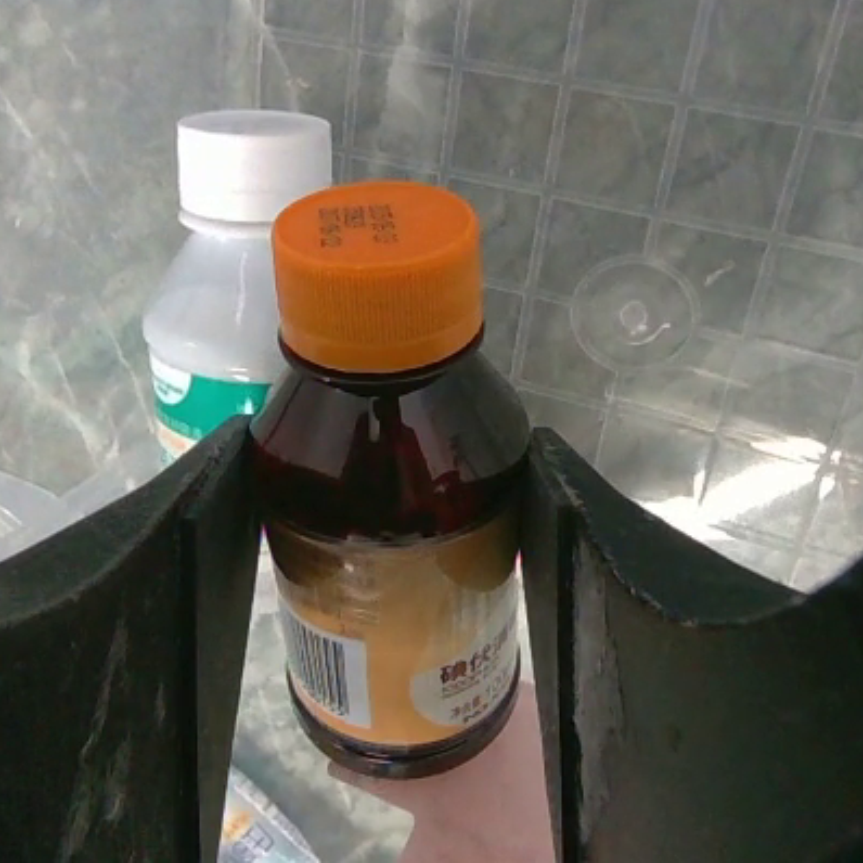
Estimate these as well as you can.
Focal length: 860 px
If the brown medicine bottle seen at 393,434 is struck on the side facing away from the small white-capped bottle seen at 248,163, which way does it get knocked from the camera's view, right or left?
left

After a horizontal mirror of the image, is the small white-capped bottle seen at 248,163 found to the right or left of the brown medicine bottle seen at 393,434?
right

